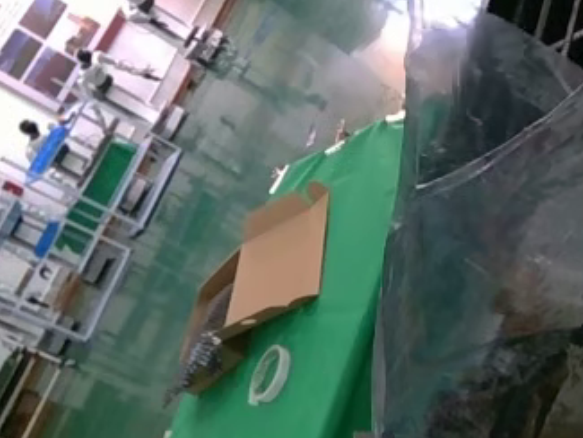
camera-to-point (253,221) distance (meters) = 1.3
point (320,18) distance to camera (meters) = 5.2
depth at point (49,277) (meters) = 6.8
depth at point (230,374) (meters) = 1.2
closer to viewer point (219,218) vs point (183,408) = point (183,408)
